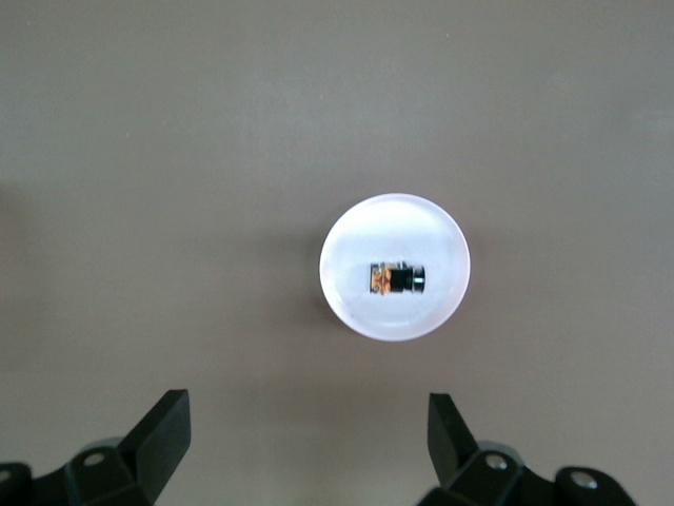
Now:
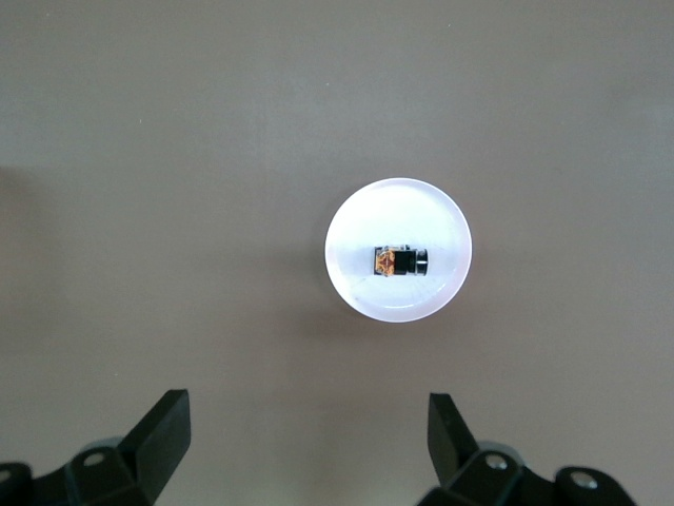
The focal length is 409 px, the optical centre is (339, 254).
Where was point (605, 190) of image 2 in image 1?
[607, 205]
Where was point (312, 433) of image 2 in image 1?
[307, 450]
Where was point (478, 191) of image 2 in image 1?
[477, 206]
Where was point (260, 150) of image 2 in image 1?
[252, 164]
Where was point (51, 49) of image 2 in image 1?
[33, 60]
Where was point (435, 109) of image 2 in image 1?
[433, 122]
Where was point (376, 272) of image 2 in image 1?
[372, 290]
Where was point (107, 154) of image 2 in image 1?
[94, 169]
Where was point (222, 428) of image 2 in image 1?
[217, 445]
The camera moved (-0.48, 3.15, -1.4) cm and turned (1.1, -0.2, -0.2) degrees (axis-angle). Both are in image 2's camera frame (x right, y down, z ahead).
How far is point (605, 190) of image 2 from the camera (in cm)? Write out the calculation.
Same point in image 1: (607, 205)
Lens distortion: small
Without the rotation = (607, 205) rotated by (-1.1, 0.2, 0.2) degrees = (609, 214)
Shift in y = 214 − 190 = 24 px
Pixels from centre = 214 − 254 = -40 px
Depth = (focal length × move down − pixels from centre × move ahead) / shift = (409 × 3.15 − (-40) × (-1.4)) / 24 = (1288.35 − 56) / 24 = 1232.35 / 24 = 51.3 cm
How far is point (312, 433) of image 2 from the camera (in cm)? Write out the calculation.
Same point in image 1: (307, 450)
Lens distortion: small
Without the rotation = (307, 450) rotated by (-1.1, 0.2, 0.2) degrees = (307, 460)
Shift in y = 460 − 433 = 27 px
Pixels from centre = 460 − 254 = 206 px
Depth = (focal length × move down − pixels from centre × move ahead) / shift = (409 × 3.15 − 206 × (-1.4)) / 27 = (1288.35 − (-288.4)) / 27 = 1576.75 / 27 = 58.4 cm
